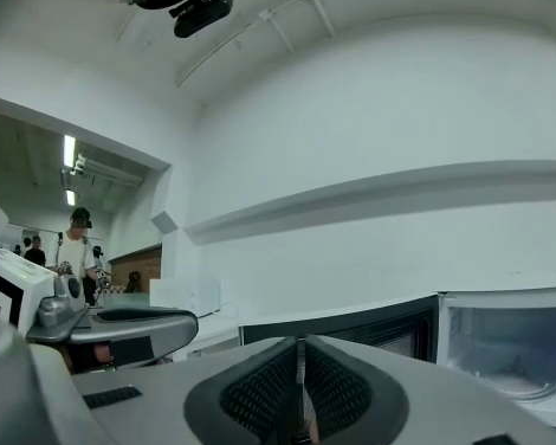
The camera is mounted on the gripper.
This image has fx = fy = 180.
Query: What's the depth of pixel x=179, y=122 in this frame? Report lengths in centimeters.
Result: roughly 184.4 centimeters
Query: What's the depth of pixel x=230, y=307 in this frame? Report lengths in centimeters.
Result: roughly 126.1 centimeters
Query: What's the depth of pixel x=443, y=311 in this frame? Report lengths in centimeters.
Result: roughly 23.1 centimeters
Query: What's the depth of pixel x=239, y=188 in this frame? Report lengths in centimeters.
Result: roughly 125.9 centimeters
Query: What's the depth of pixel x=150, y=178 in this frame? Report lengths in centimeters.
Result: roughly 282.0 centimeters
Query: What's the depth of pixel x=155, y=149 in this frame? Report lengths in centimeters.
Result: roughly 159.8 centimeters
